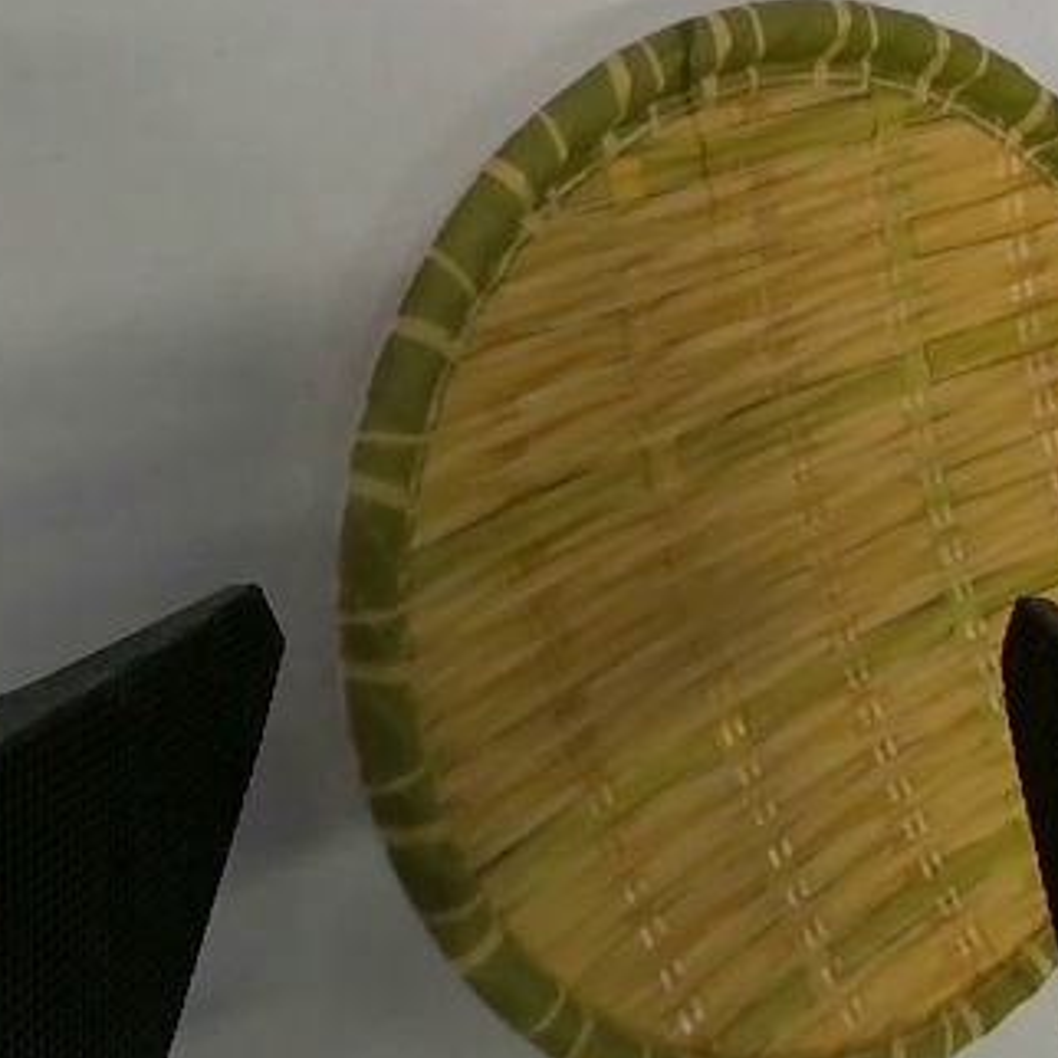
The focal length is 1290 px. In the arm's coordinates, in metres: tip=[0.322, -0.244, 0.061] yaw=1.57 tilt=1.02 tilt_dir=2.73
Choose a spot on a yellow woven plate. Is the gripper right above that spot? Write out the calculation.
Yellow woven plate: pixel (793, 359)
Going straight down, the gripper lands at: (511, 595)
Error right in the image ~ 0.048 m
Error up in the image ~ 0.035 m
Image right, in the arm's axes = (cos(yaw), sin(yaw)) = (cos(1.57), sin(1.57)) = (0.001, 1.000)
Image up, in the arm's axes = (-sin(yaw), cos(yaw)) = (-1.000, 0.001)
Move = error right * image right + error up * image up = 0.048 * (0.001, 1.000) + 0.035 * (-1.000, 0.001) = (-0.035, 0.048) m
Goal = tip + move = (0.322, -0.244) + (-0.035, 0.048) = (0.287, -0.196) m
Distance to move = sqrt((-0.035)**2 + 0.048**2) = 0.059 m
Lined up (within 0.02 m)? 0.059 >= 0.02, so no
